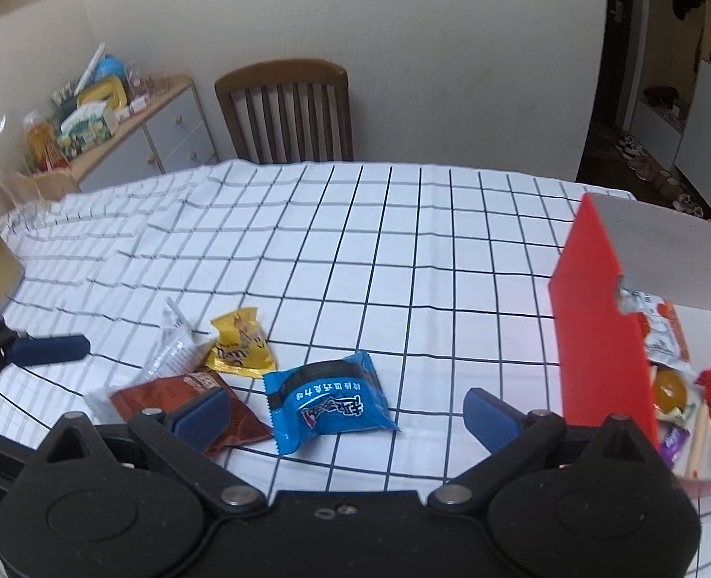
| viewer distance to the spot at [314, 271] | 34.0 centimeters |
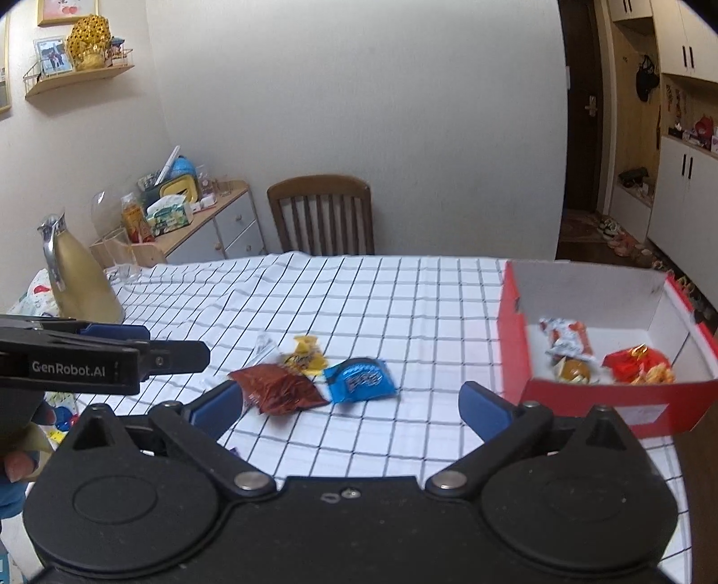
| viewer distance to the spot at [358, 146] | 113.1 centimeters |
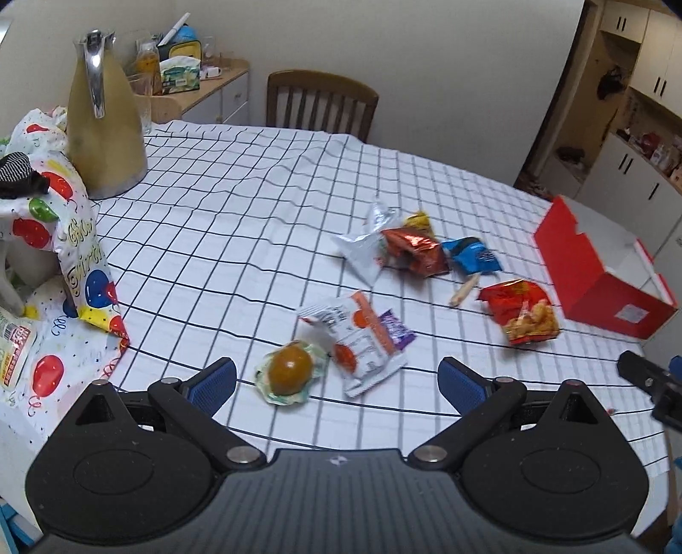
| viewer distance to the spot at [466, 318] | 36.8 centimeters |
